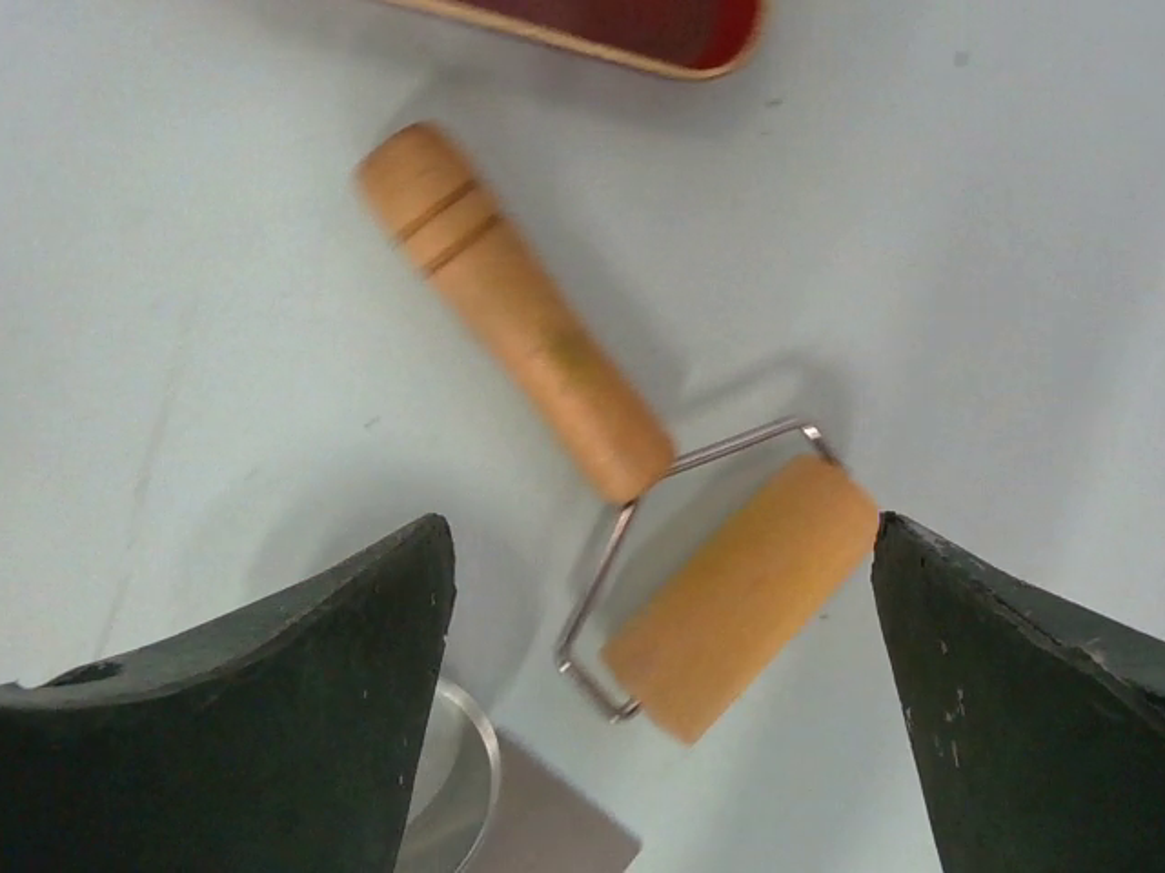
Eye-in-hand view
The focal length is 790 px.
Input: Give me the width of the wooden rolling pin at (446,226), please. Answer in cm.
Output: 2.5 centimeters.
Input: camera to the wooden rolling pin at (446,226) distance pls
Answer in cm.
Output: 19.9 centimeters.
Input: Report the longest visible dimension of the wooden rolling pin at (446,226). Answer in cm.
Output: 11.4 centimeters.
